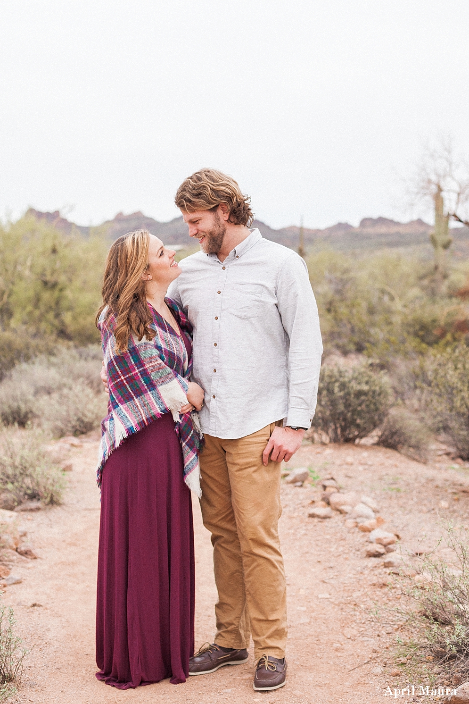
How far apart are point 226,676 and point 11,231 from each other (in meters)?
12.0

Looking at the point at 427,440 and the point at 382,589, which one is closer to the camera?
the point at 382,589

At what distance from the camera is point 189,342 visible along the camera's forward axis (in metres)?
2.96

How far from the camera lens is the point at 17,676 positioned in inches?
108

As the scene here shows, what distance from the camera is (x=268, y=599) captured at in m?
2.76

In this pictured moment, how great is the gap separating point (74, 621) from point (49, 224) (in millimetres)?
12946

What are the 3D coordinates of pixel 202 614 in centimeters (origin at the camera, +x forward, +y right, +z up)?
(363, -19, -153)

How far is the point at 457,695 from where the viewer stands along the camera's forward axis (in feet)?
7.48

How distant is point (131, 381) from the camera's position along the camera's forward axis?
106 inches

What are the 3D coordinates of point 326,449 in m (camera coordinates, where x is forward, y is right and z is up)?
(7.01, 1.04, -1.10)

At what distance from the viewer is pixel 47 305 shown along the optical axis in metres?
12.9

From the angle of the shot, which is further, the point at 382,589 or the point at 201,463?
the point at 382,589

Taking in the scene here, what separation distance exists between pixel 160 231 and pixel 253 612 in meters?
49.1

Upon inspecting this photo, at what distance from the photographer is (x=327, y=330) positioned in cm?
1337

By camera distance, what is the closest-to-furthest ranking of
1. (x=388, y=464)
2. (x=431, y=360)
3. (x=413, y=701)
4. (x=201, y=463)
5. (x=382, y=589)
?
1. (x=413, y=701)
2. (x=201, y=463)
3. (x=382, y=589)
4. (x=388, y=464)
5. (x=431, y=360)

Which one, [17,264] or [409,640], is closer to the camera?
[409,640]

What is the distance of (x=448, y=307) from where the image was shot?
12.9 m

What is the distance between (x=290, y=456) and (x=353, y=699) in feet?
3.34

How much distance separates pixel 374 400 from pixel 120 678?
16.4ft

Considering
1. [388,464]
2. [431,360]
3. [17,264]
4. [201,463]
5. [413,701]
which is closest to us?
[413,701]

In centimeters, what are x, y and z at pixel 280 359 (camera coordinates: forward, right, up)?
(286, 21, -4)

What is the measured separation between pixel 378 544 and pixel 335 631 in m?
1.12

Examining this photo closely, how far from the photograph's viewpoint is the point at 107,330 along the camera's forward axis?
271 cm
